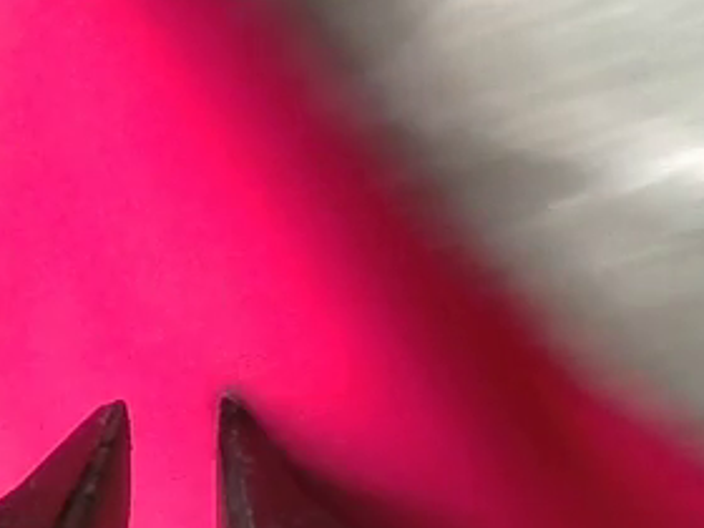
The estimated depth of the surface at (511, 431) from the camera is 12.0 cm.
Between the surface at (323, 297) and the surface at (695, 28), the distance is 5.4 cm.
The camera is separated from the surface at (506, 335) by 12.3 cm.
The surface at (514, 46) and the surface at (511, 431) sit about 4.4 cm from each other.
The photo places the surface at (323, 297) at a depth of 12.9 cm.
